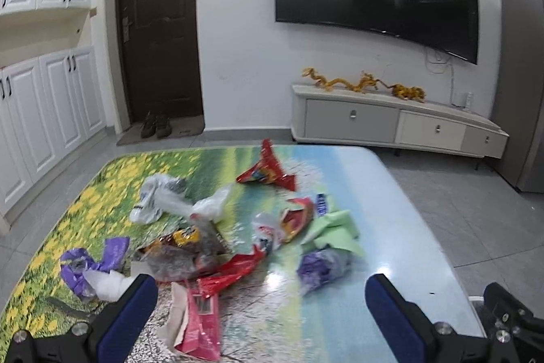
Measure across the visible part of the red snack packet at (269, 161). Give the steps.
True size: about 5.7 cm
Endpoints: (266, 184), (272, 146)
Size in pixels = sqrt((272 - 266)^2 + (184 - 146)^2) = 38 px
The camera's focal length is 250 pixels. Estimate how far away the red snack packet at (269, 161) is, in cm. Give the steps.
Distance from the camera = focal length * true size / size in pixels = 250 * 5.7 / 38 = 37.5 cm
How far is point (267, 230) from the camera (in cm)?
26.6
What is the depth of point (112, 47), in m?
1.678
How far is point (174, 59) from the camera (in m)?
1.904
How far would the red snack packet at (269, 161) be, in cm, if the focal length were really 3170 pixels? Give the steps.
Distance from the camera = focal length * true size / size in pixels = 3170 * 5.7 / 38 = 475.5 cm
